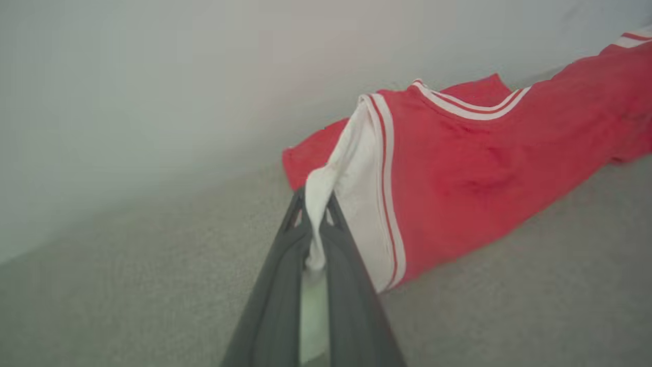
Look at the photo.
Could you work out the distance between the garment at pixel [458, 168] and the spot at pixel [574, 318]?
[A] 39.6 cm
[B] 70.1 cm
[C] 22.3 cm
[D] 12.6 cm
[D]
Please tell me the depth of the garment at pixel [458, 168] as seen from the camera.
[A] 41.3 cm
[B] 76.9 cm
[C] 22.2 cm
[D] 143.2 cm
[C]
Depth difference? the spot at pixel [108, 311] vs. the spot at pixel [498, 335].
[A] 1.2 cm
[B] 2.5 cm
[B]
